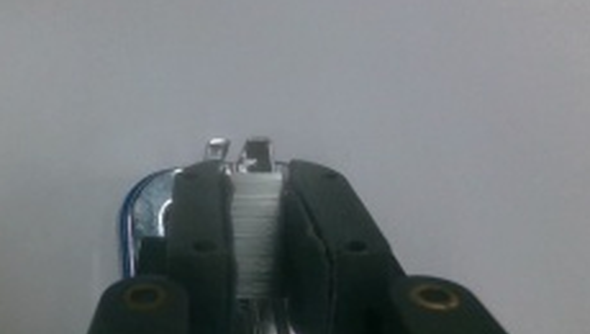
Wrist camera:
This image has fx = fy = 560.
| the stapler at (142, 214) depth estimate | 129 mm. |
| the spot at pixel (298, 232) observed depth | 88 mm. |
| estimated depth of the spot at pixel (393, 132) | 183 mm. |
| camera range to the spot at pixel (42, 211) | 148 mm. |
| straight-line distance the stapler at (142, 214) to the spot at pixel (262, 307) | 46 mm. |
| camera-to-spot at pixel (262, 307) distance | 97 mm. |
